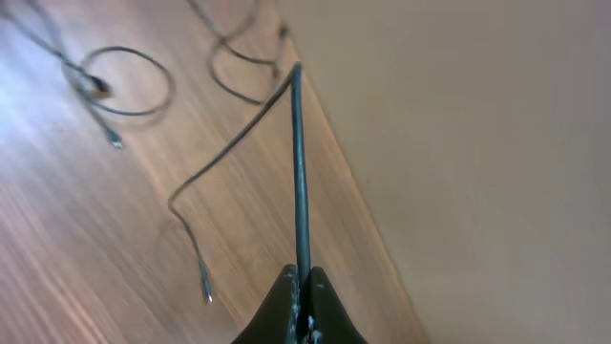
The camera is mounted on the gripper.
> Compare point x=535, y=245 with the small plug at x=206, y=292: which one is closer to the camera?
The small plug at x=206, y=292, I think.
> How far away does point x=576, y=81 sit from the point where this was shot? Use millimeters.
Its depth is about 392 mm.
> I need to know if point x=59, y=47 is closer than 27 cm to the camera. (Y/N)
N
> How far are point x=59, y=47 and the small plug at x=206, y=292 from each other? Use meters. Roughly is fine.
~0.37 m
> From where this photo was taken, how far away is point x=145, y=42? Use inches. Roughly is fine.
17 in or so.
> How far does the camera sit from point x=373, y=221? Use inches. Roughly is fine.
Point x=373, y=221 sits about 29 in away.
